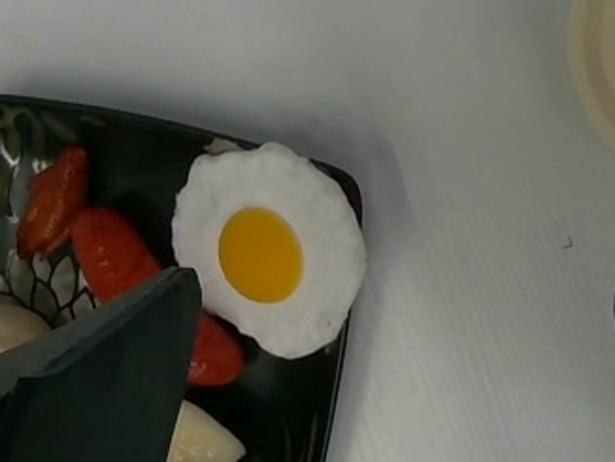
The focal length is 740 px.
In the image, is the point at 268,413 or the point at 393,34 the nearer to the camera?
the point at 393,34

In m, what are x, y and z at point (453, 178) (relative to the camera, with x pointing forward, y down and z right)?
(0.299, -0.022, 0.060)

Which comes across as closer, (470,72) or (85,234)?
(470,72)

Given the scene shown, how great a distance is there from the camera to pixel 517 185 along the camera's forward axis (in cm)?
29.1

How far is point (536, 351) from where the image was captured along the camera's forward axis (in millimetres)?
299

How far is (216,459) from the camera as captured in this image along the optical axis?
0.318 meters

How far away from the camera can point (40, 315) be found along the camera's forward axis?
0.345 meters

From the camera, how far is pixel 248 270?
308 mm

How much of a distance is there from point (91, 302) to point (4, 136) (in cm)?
8.1

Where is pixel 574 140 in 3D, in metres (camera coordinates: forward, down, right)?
(0.281, -0.036, 0.106)

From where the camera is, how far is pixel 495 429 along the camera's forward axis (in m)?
0.310

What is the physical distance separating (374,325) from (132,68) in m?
0.156

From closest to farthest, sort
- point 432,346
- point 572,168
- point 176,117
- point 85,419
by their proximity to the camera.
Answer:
point 85,419 < point 572,168 < point 432,346 < point 176,117

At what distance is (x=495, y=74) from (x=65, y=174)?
184mm

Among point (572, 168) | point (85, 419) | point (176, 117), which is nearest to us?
point (85, 419)

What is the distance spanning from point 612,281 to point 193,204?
0.175 metres

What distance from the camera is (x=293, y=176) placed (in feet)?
0.943

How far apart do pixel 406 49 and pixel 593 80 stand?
7.6cm

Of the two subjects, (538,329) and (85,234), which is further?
(85,234)

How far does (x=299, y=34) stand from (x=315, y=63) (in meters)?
0.014

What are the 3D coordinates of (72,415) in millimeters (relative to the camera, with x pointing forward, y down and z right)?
(102, 24, -30)

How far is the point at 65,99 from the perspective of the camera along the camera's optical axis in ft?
1.150

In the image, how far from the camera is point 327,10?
0.305 metres
